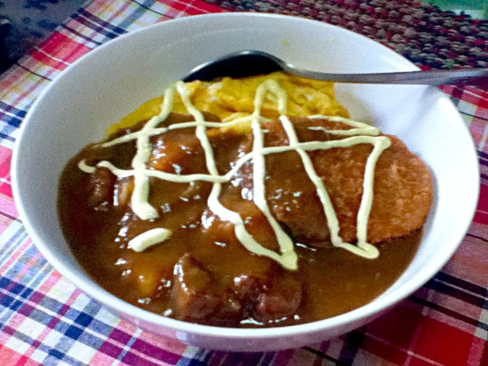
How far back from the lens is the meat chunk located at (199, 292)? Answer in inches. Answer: About 12.1 inches
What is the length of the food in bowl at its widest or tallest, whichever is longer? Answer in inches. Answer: About 6.9 inches
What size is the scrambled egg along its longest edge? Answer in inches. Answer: About 5.0 inches
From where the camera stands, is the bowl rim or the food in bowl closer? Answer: The bowl rim
